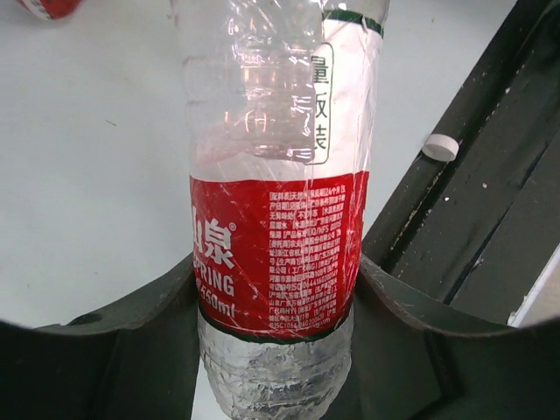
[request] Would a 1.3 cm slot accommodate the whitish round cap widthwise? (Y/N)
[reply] N
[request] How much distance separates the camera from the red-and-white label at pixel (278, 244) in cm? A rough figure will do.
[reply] 8 cm
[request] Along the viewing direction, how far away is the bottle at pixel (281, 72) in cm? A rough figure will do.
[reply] 7 cm
